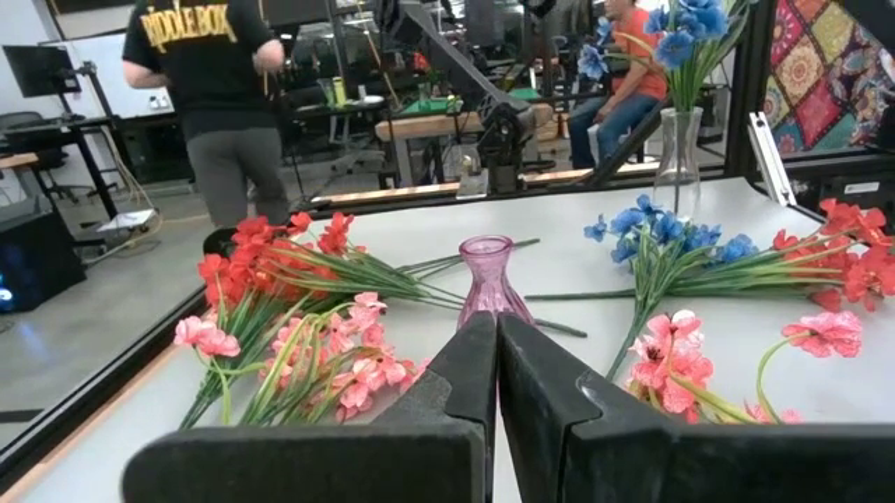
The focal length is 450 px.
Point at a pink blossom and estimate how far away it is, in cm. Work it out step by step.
Position in the image: (831, 327)
Opposite edges: (821, 313), (821, 356)
Size in pixels = 356 - 313 = 43 px
Physical size ≈ 2.6 cm
Distance from the camera = focal length · physical size / size in pixels = 450 · 2.6 / 43 = 27.2 cm
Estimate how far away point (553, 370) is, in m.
0.073
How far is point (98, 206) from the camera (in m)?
4.208
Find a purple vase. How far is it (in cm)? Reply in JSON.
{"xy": [492, 295], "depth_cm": 31.5}
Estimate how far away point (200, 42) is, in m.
1.458
